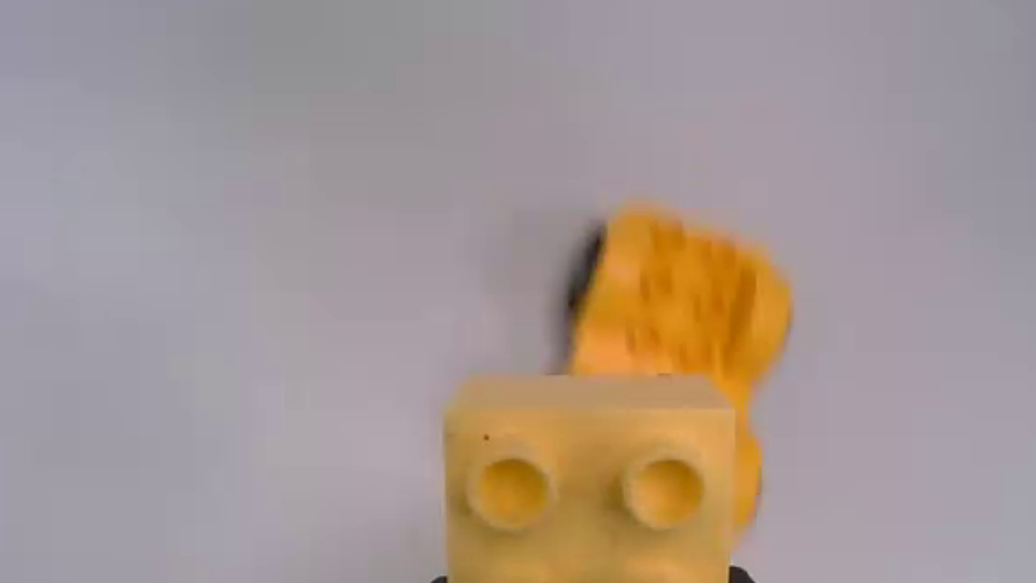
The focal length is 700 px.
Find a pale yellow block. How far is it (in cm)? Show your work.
Pixel: (590, 481)
Edge pixels: (448, 550), (727, 547)
Span in the image = √((727 − 448)² + (550 − 547)²) = 279 px
Actual span ≈ 3.2 cm
Distance from the camera = focal length × actual span / span in the image = 700 × 3.2 / 279 = 8.0 cm
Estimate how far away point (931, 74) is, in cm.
28.1
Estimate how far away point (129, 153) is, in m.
0.198
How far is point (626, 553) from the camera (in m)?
0.079
